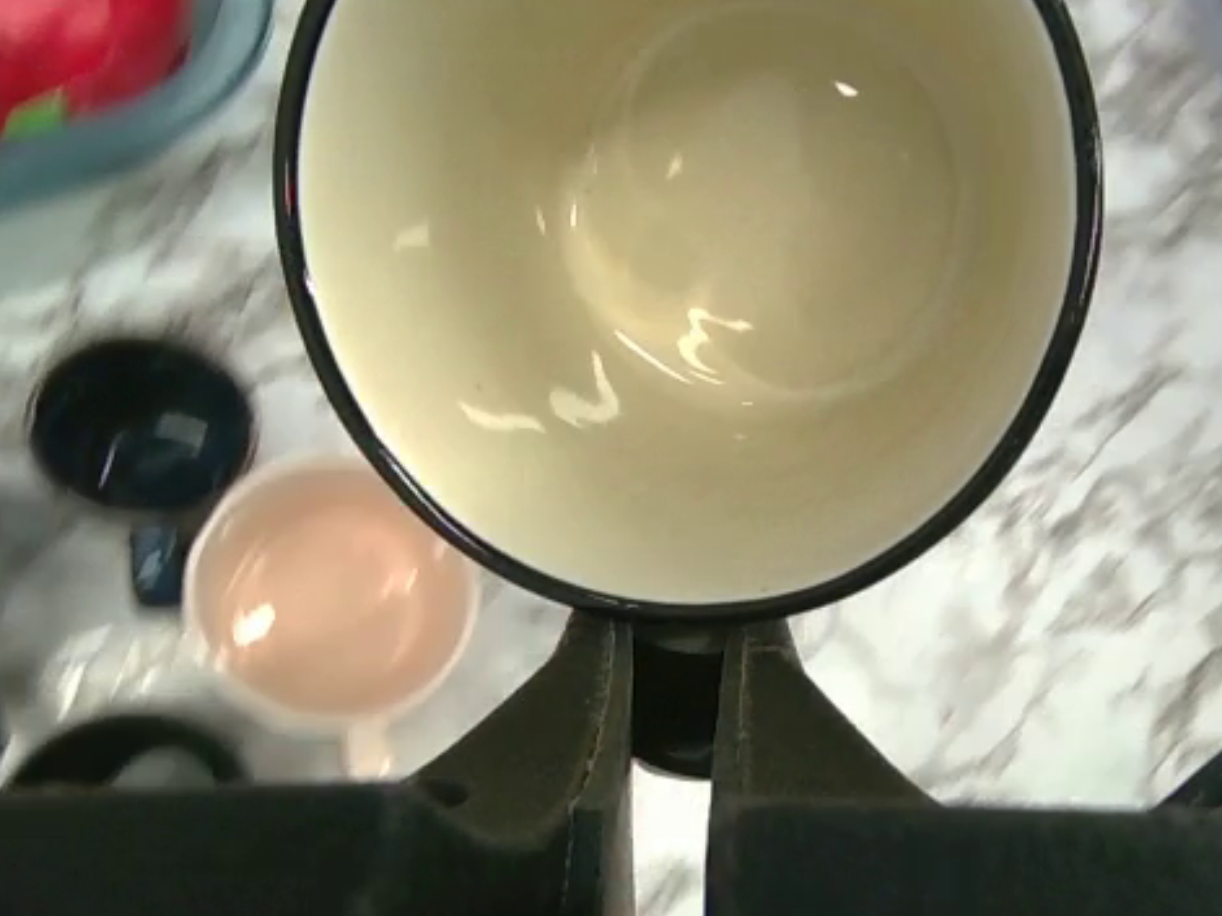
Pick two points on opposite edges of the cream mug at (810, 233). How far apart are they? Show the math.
Real size ≈ 8.7 cm
Endpoints: (278, 233), (1098, 233)
Size in pixels = 1098 − 278 = 820 px
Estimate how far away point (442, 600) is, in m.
0.380
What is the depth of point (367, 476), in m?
0.336
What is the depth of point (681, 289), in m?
0.155
